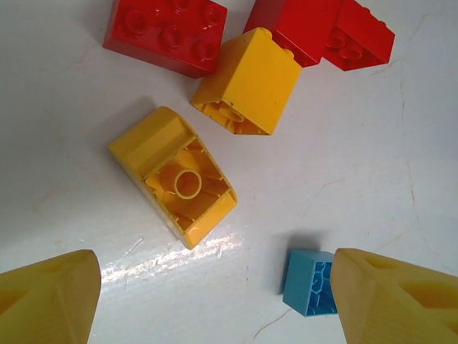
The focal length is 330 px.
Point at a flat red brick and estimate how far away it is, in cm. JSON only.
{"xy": [164, 18], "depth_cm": 13.5}
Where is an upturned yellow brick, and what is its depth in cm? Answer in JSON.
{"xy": [174, 175], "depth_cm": 13.9}
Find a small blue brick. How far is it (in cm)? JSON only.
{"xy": [310, 280], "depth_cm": 17.9}
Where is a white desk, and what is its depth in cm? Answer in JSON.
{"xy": [28, 113], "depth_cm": 13.0}
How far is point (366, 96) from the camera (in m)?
0.230
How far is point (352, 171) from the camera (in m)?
0.226
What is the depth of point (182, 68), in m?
0.151
